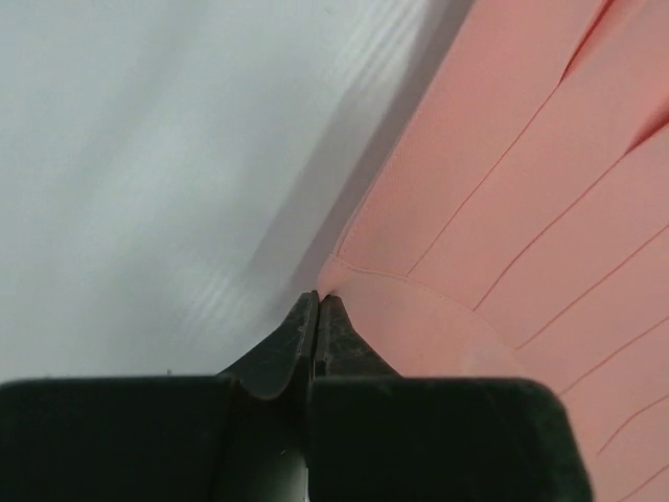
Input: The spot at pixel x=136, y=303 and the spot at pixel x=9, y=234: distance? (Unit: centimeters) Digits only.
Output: 6.0
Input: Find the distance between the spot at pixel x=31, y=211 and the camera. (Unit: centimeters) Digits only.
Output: 17.6
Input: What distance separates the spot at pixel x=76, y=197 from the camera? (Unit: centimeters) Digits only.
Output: 17.6
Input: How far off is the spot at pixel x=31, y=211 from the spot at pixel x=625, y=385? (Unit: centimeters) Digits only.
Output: 29.2
